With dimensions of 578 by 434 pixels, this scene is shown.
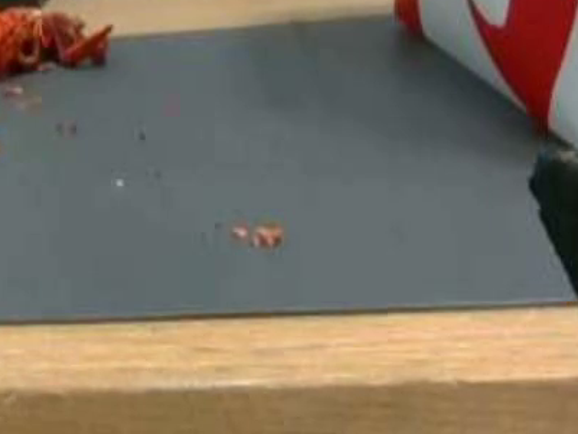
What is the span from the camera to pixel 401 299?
24.6cm

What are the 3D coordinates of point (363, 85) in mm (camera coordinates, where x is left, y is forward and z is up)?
(-45, 445, 62)

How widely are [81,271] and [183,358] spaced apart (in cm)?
6.6

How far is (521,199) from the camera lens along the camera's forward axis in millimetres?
304

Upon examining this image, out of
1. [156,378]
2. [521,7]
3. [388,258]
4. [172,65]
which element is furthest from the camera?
[172,65]

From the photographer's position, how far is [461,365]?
0.713 feet

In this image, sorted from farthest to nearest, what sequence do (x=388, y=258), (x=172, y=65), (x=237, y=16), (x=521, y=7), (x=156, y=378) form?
(x=237, y=16)
(x=172, y=65)
(x=521, y=7)
(x=388, y=258)
(x=156, y=378)

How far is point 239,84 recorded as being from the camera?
18.11 inches

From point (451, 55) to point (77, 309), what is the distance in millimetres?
319

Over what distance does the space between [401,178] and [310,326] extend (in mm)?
107

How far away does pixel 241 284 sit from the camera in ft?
0.84

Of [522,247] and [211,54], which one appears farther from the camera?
[211,54]

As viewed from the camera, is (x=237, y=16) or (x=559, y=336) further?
(x=237, y=16)

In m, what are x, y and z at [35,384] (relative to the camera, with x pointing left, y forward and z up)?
(0.079, 0.212, -0.039)

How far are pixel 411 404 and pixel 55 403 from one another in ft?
0.35

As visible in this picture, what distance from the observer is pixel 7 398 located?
0.693 feet

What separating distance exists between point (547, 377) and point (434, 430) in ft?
0.11

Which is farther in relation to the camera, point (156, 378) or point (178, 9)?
point (178, 9)

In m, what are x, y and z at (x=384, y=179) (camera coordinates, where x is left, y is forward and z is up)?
(-0.041, 0.326, 0.013)

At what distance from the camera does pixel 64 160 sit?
1.181ft

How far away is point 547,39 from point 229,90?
19.0 cm

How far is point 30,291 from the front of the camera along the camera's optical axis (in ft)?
0.83

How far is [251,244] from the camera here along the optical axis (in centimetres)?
27.9
